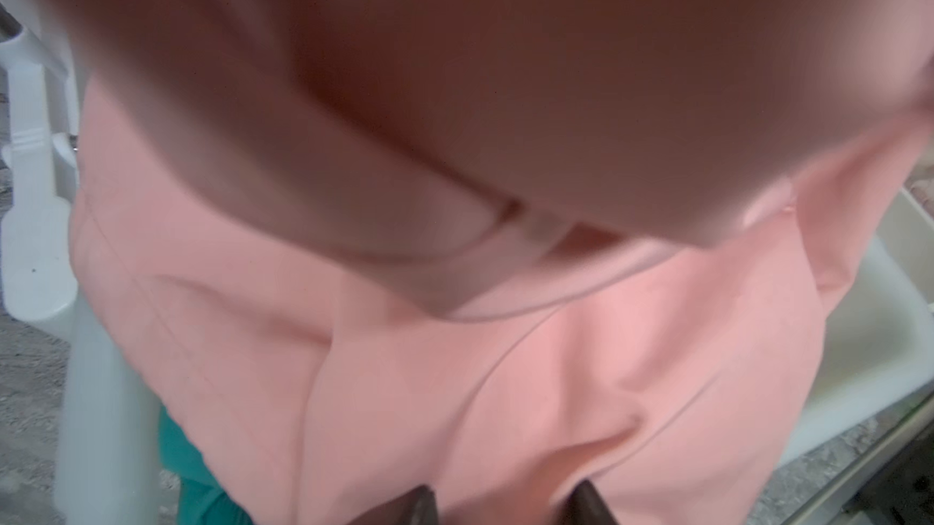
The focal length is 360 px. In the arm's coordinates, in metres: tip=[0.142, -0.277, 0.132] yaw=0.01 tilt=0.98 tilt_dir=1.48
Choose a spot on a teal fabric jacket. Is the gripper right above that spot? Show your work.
Teal fabric jacket: at (210, 523)
Going straight down, the gripper lands at: (505, 498)
Error right in the image ≈ -0.084 m
Error up in the image ≈ -0.005 m
Image right, in the arm's axes = (cos(yaw), sin(yaw)) = (cos(0.01), sin(0.01)) = (1.000, 0.010)
Image up, in the arm's axes = (-sin(yaw), cos(yaw)) = (-0.010, 1.000)
Move = error right · image right + error up · image up = -0.084 · (1.000, 0.010) + (-0.005) · (-0.010, 1.000) = (-0.084, -0.006) m
Goal = tip + move = (0.142, -0.277) + (-0.084, -0.006) = (0.058, -0.283) m
Length of the move = √((-0.084)² + (-0.006)²) = 0.084 m
Lined up (within 0.02 m)? 0.084 ≥ 0.02, so no
